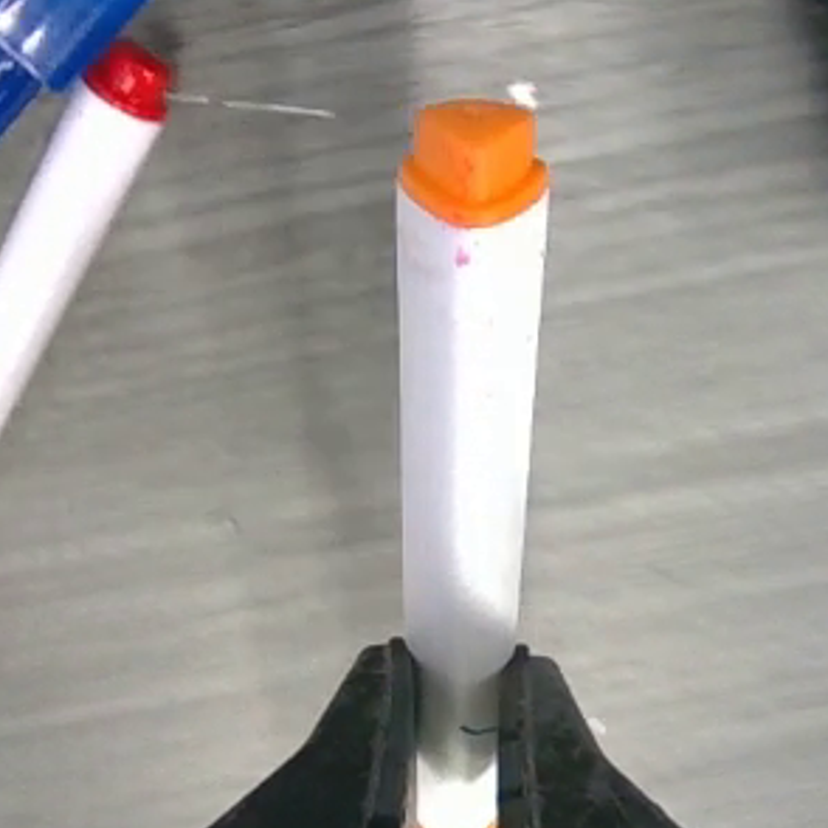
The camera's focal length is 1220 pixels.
is the orange cap near (x=474, y=176) thinner than 0.9 inches across
Return a boolean.
true
Work out how far the orange cap near (x=474, y=176) is from the camera's viewpoint.
3.9 inches
